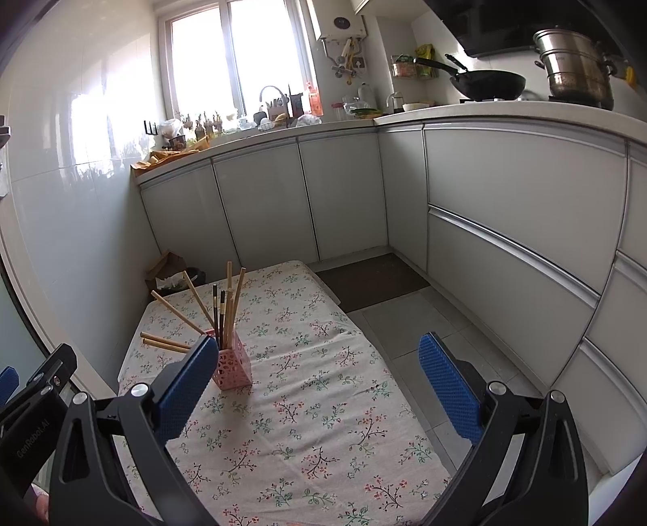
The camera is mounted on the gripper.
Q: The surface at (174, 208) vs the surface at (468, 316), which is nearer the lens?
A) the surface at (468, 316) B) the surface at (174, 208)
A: A)
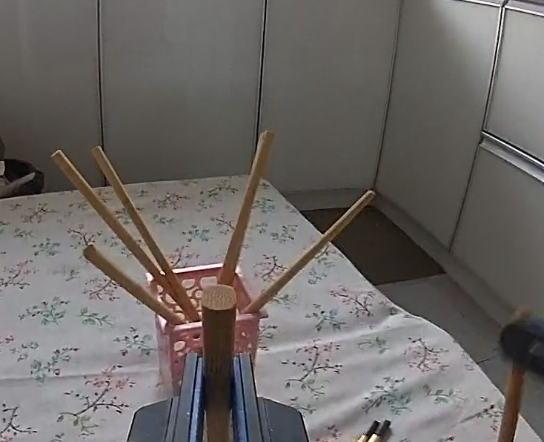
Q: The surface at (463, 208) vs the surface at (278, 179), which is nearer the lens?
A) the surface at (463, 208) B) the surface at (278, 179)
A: A)
